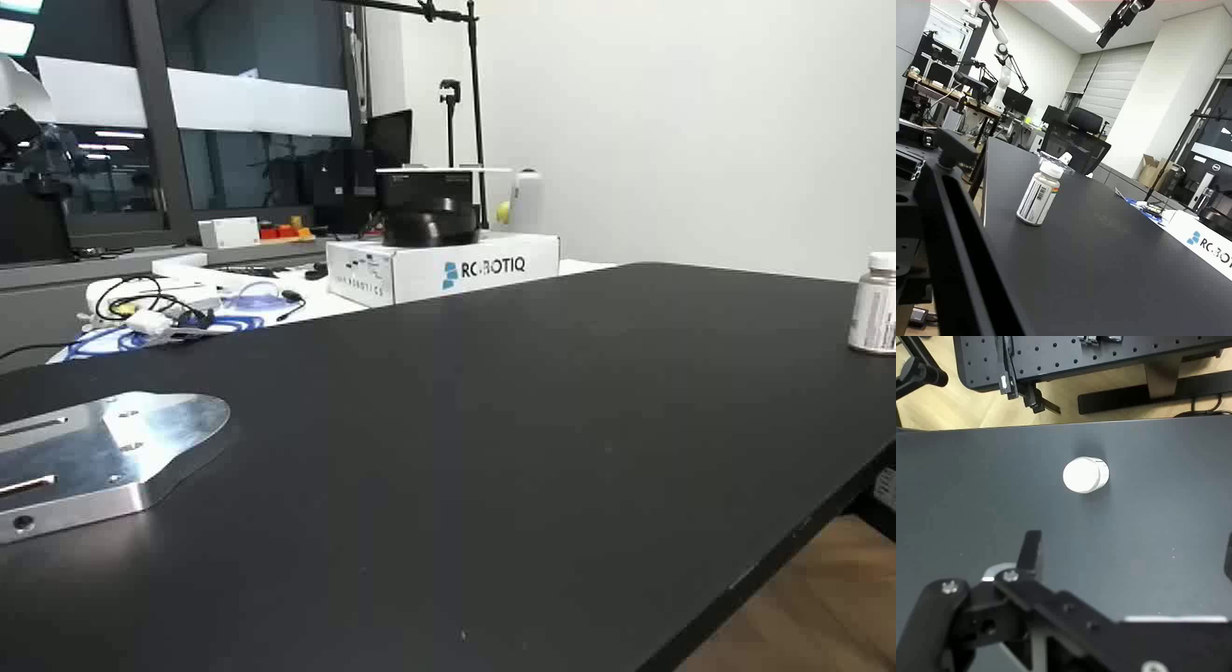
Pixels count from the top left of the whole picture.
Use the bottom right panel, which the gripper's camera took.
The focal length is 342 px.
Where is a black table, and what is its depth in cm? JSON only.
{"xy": [959, 490], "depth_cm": 62.0}
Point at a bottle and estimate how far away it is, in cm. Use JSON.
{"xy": [1084, 475], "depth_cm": 44.7}
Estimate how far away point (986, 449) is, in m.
0.596
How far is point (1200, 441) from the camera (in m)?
0.506
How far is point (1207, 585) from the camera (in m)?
0.529
